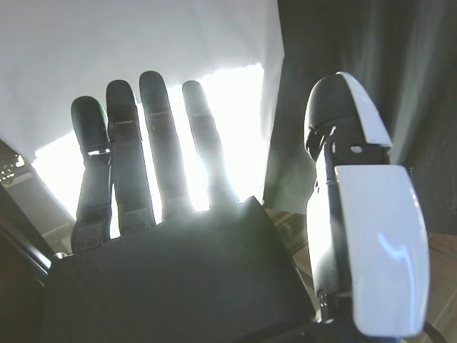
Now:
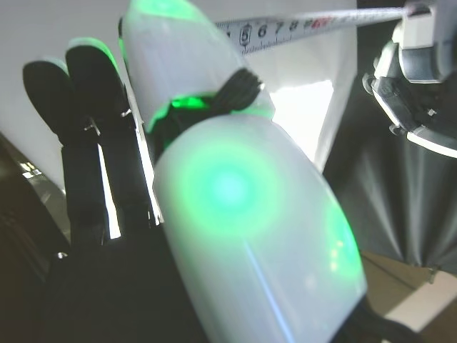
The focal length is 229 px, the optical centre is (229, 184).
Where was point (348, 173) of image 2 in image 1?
[291, 144]
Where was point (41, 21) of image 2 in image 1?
out of view
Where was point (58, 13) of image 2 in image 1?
out of view
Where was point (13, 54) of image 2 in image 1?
out of view
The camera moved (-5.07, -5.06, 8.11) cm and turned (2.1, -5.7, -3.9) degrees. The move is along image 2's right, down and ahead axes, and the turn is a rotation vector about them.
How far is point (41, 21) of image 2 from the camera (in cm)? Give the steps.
Match in image 1: out of view, so can't triangulate
Estimated depth ≈ 19.0 cm
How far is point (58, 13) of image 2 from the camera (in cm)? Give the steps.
Match in image 1: out of view, so can't triangulate
Estimated depth ≈ 19.4 cm
